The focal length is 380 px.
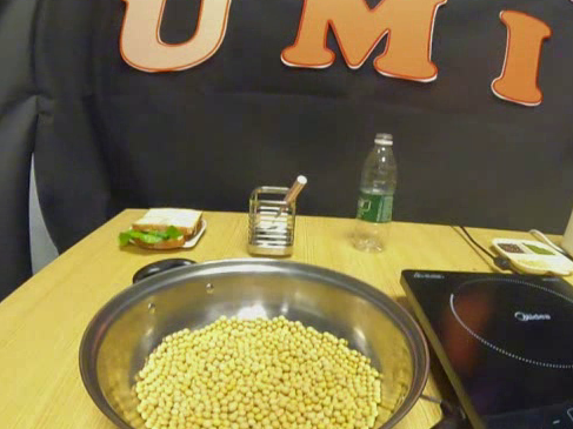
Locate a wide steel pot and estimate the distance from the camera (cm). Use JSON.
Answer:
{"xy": [253, 301], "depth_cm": 39.5}

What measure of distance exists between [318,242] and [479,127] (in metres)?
0.544

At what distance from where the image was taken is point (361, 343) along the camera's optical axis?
34.1 cm

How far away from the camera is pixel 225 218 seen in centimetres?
81.0

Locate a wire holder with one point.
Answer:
(273,225)

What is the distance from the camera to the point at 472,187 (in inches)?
35.03

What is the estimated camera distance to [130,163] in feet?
3.063

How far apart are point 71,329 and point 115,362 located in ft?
0.490

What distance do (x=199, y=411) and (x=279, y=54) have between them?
821 mm

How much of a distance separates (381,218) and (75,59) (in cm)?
90.3

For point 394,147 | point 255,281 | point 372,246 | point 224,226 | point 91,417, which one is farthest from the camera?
point 394,147

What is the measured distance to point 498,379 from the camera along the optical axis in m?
0.253

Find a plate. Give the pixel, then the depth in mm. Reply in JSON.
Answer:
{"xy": [194, 239], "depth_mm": 647}

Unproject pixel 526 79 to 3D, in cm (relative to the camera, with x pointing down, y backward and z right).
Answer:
(-42.1, -76.6, 58.9)

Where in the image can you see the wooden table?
(19, 420)

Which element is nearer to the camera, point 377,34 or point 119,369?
point 119,369

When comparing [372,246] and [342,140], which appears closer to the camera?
[372,246]

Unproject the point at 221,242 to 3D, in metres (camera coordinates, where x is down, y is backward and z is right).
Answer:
(0.056, -0.673, -0.118)

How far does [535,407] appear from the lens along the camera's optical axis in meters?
0.212

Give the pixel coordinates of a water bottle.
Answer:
(377, 190)

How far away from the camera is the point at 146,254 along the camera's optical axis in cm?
60.3

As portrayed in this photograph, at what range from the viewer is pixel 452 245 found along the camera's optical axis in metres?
0.716

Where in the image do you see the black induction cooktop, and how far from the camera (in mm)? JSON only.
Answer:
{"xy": [554, 355], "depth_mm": 275}
